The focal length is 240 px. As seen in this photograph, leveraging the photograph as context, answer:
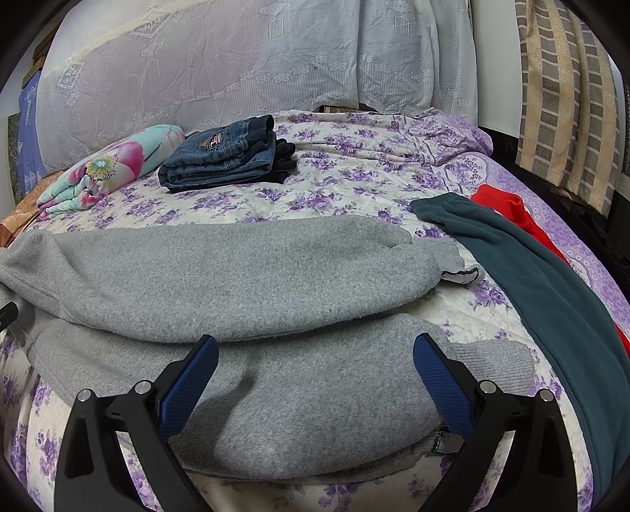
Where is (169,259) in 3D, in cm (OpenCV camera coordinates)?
(-12.5, -0.7, 17.9)

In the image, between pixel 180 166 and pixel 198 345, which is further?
pixel 180 166

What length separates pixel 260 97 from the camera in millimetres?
587

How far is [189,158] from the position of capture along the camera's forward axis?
0.37 meters

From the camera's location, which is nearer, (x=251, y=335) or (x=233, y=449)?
(x=233, y=449)

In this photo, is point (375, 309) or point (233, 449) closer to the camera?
point (233, 449)

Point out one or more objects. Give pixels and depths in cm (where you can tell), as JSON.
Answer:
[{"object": "bed", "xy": [354, 189], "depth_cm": 37.5}, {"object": "red garment", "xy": [508, 205], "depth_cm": 28.9}, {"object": "teal garment", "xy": [551, 284]}]

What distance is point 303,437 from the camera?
0.273ft

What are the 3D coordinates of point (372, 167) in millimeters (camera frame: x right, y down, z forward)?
(115, -209, 462)

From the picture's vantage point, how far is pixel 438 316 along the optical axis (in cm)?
16.5

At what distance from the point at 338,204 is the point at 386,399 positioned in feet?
0.89

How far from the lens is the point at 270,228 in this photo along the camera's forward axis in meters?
0.22

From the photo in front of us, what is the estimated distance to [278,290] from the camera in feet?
0.56

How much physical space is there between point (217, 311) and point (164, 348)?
0.05 metres

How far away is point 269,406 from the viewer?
0.10 meters

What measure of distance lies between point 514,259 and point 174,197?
1.747 feet

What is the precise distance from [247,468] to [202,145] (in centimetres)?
52.0

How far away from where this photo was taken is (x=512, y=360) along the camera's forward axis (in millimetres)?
99
